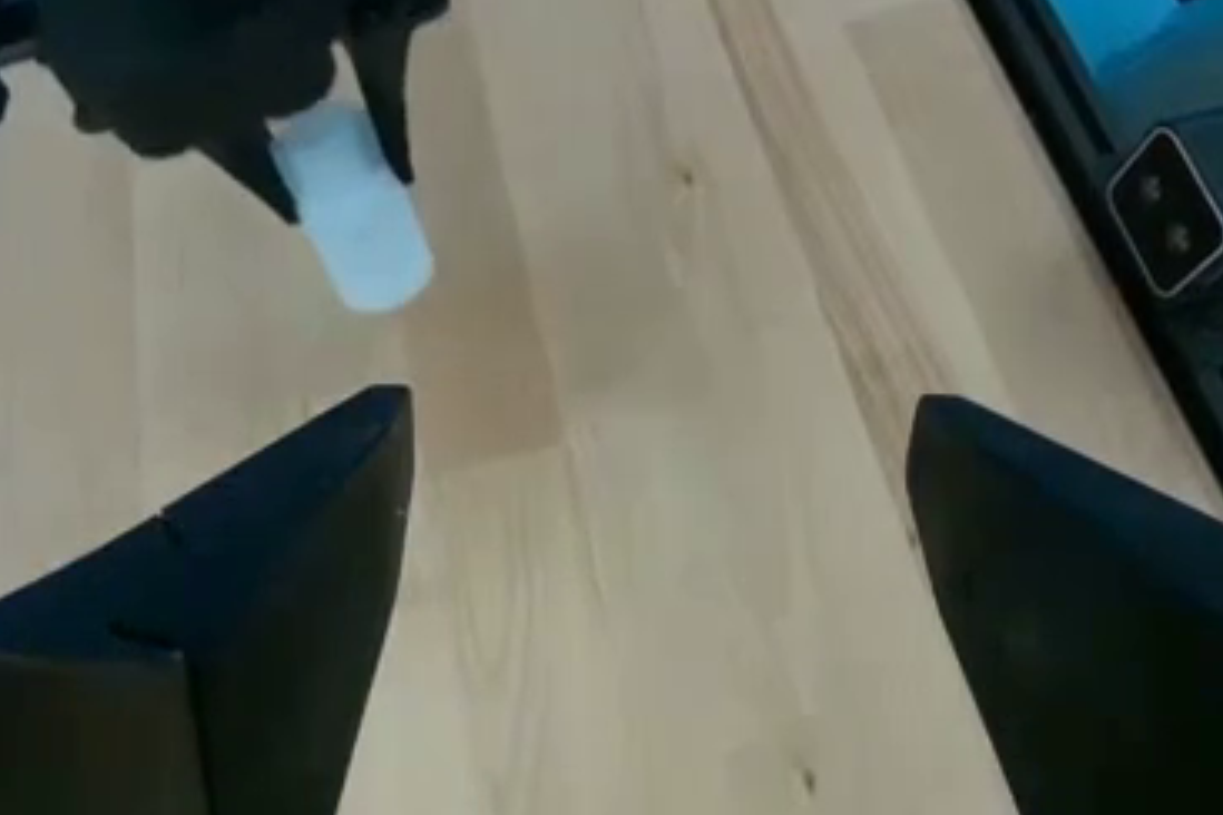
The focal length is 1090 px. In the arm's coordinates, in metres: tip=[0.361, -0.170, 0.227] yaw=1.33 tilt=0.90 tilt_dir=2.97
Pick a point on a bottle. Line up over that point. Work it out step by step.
Bottle: pixel (362, 218)
Where the gripper would land: (675, 749)
Gap right in the image ≈ -0.088 m
Gap up in the image ≈ 0.144 m
Image right, in the arm's axes = (cos(yaw), sin(yaw)) = (cos(1.33), sin(1.33)) = (0.238, 0.971)
Image up, in the arm's axes = (-sin(yaw), cos(yaw)) = (-0.971, 0.238)
Move = gap right * image right + gap up * image up = -0.088 * (0.238, 0.971) + 0.144 * (-0.971, 0.238) = (-0.161, -0.051) m
Target = tip + move = (0.361, -0.170) + (-0.161, -0.051) = (0.200, -0.221) m
Length of the move = sqrt((-0.161)^2 + (-0.051)^2) = 0.169 m
Lined up to begin with (within 0.02 m)? 0.169 >= 0.02, so no
